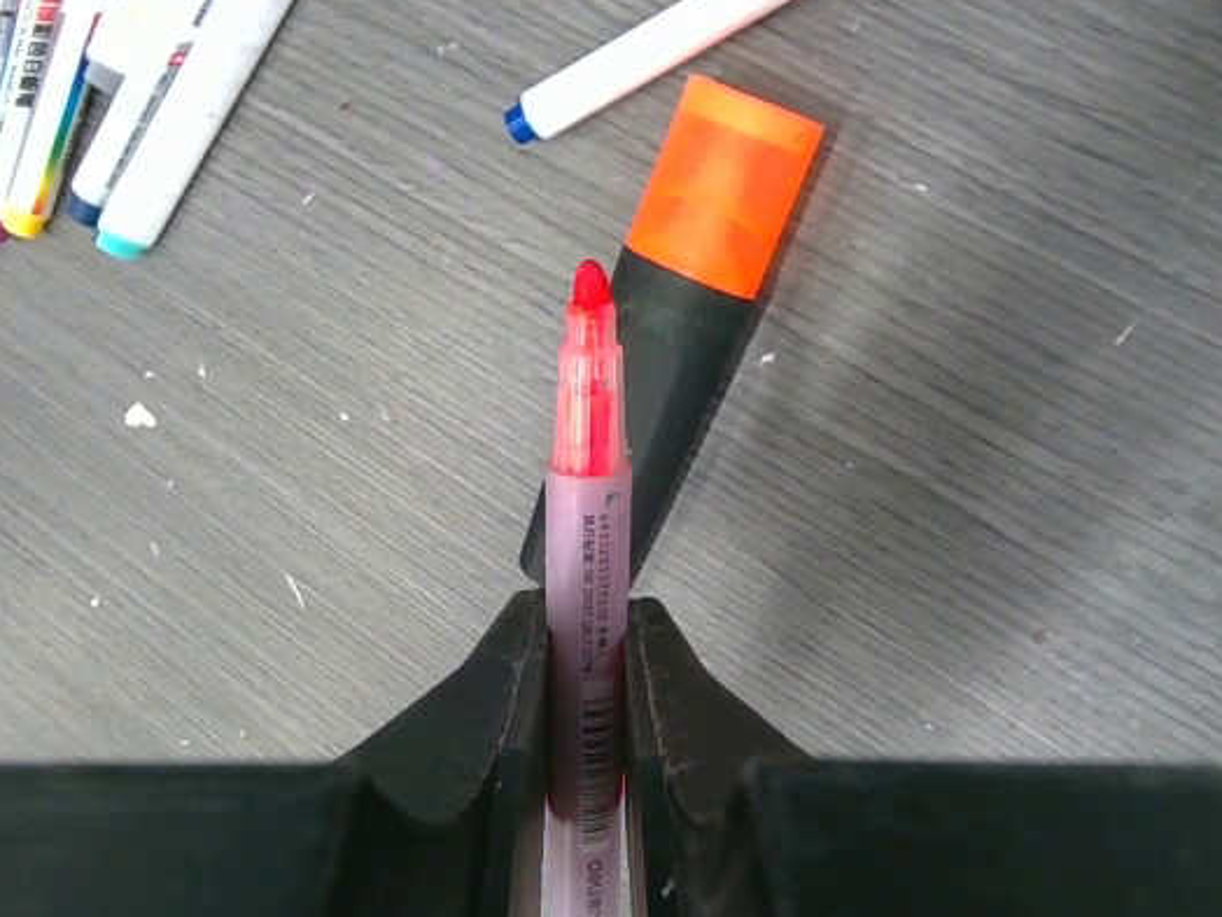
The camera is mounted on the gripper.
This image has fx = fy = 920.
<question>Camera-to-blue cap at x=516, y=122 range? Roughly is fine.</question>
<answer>approximately 180 mm</answer>
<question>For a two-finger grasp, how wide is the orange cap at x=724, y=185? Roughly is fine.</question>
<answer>approximately 26 mm</answer>
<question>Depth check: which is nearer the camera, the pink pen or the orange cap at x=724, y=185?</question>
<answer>the pink pen</answer>
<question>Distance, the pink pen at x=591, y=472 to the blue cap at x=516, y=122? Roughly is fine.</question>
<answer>approximately 97 mm</answer>
